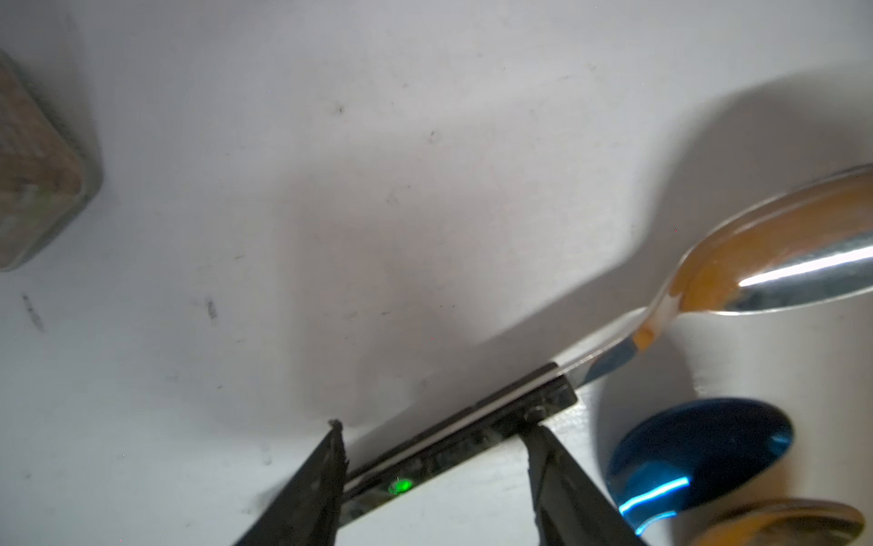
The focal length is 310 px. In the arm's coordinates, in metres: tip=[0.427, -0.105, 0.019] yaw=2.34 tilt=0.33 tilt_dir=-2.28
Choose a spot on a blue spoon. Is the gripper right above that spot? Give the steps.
Blue spoon: at (699, 454)
Spot straight below the gripper: (435, 432)
Error right in the image: about 0.071 m
Error up in the image: about 0.005 m (measured parallel to the ground, though from here the point appears below the landing spot)
Image right, in the arm's axes = (cos(yaw), sin(yaw)) = (cos(2.34), sin(2.34)) = (-0.696, 0.718)
Image up, in the arm's axes = (-sin(yaw), cos(yaw)) = (-0.718, -0.696)
Move = error right * image right + error up * image up = 0.071 * (-0.696, 0.718) + 0.005 * (-0.718, -0.696) = (-0.053, 0.047) m
Goal = tip + move = (0.427, -0.105) + (-0.053, 0.047) = (0.374, -0.058) m
Length of the move = sqrt((-0.053)^2 + 0.047^2) = 0.071 m
Lined up (within 0.02 m)? 0.071 >= 0.02, so no
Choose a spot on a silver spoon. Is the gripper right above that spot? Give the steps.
Silver spoon: at (779, 265)
Spot straight below the gripper: (435, 432)
Error right in the image: about 0.091 m
Error up in the image: about 0.052 m
Image right, in the arm's axes = (cos(yaw), sin(yaw)) = (cos(2.34), sin(2.34)) = (-0.696, 0.718)
Image up, in the arm's axes = (-sin(yaw), cos(yaw)) = (-0.718, -0.696)
Move = error right * image right + error up * image up = 0.091 * (-0.696, 0.718) + 0.052 * (-0.718, -0.696) = (-0.101, 0.029) m
Goal = tip + move = (0.427, -0.105) + (-0.101, 0.029) = (0.326, -0.076) m
Length of the move = sqrt((-0.101)^2 + 0.029^2) = 0.105 m
Lined up (within 0.02 m)? 0.105 >= 0.02, so no
